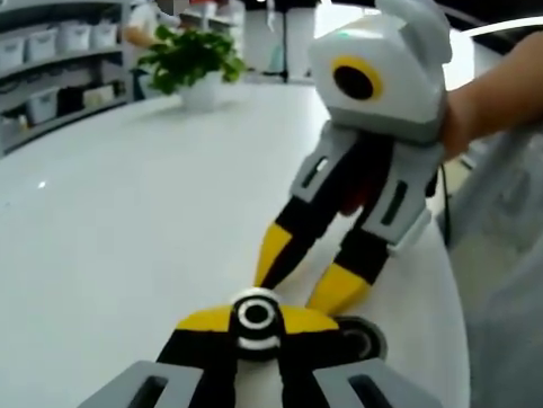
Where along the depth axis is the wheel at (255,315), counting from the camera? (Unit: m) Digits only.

0.122

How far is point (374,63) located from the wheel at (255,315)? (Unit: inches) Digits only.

5.6

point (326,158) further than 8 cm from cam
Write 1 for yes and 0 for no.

1

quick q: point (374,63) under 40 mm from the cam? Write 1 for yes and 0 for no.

0

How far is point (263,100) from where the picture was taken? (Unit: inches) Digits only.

35.0

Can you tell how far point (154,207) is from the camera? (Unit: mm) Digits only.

237

